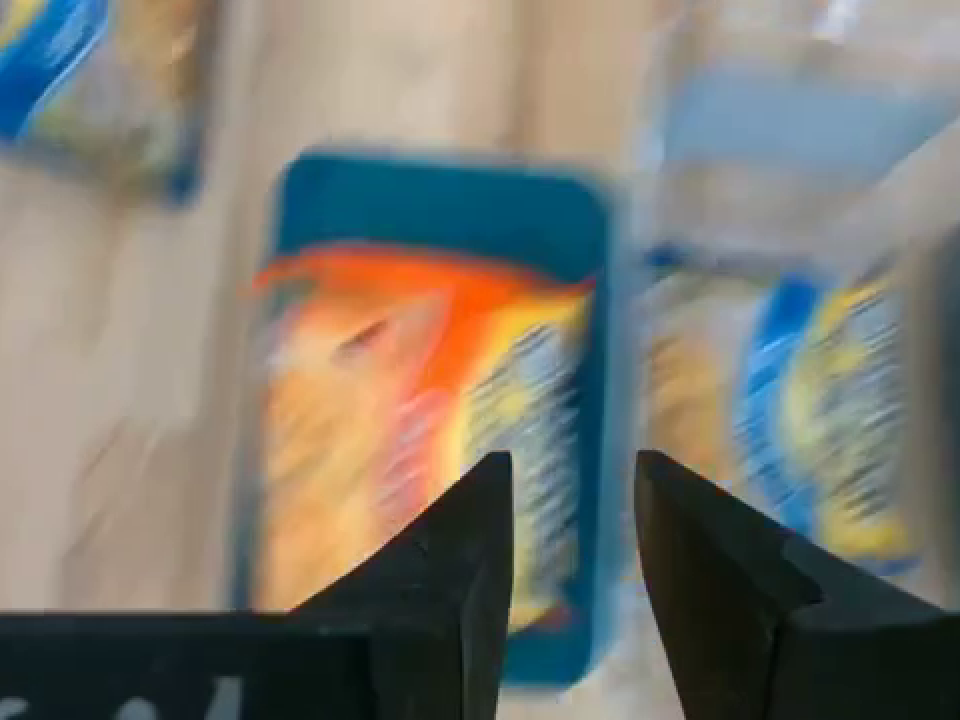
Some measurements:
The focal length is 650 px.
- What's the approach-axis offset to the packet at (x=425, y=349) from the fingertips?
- 10.7 cm
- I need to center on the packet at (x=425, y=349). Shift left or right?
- left
